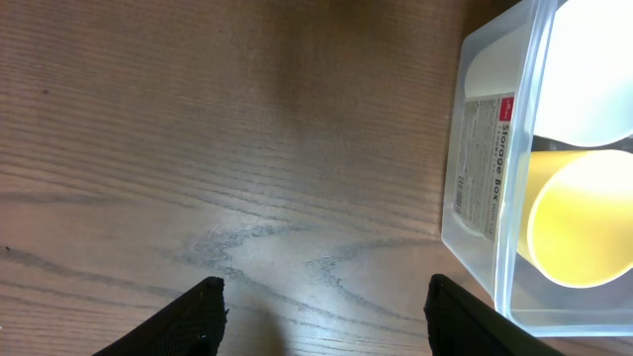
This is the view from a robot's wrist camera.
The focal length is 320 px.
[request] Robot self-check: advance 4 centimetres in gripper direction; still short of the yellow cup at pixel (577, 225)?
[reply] yep
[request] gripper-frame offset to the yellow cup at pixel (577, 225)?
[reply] right 16.2 centimetres, down 4.2 centimetres, forward 9.5 centimetres
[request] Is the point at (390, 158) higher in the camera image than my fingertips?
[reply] yep
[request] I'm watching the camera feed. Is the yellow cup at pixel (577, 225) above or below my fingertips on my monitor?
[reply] above
